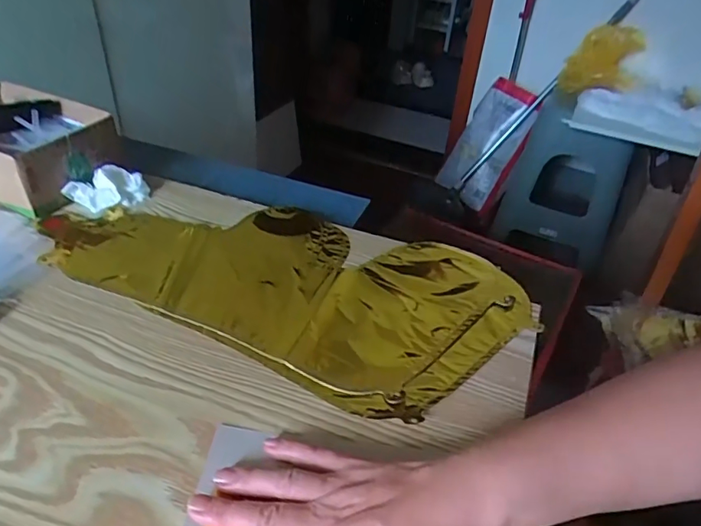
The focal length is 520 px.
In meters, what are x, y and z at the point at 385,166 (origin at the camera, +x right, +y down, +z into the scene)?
(0.183, -0.508, 2.711)

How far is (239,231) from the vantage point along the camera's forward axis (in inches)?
21.02

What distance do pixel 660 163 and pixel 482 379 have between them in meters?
1.763

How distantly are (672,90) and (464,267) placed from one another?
2.256 metres

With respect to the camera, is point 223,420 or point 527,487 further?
point 223,420

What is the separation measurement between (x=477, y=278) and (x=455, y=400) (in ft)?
0.492

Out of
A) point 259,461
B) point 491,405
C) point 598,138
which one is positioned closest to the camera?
point 259,461

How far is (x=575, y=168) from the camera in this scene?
1.949 metres

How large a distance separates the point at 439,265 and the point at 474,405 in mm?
166

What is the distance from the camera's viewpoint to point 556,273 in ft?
3.153

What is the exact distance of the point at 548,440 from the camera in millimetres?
290

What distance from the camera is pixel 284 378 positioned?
15.35 inches

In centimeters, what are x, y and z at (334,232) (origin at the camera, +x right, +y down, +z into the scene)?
(-1.7, -3.3, 55.0)

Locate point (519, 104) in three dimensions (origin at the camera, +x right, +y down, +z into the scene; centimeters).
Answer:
(73.8, -69.5, 226.2)

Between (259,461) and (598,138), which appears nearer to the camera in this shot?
(259,461)

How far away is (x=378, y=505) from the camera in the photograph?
282 mm

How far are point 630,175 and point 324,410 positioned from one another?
1818 mm

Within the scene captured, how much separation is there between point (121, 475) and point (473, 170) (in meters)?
1.874

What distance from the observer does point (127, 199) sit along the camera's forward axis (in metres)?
0.571

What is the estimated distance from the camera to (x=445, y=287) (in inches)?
18.96

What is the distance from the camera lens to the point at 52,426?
0.349 m

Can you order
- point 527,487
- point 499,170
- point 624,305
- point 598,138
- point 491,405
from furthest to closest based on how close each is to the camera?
1. point 499,170
2. point 598,138
3. point 624,305
4. point 491,405
5. point 527,487

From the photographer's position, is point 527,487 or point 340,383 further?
point 340,383
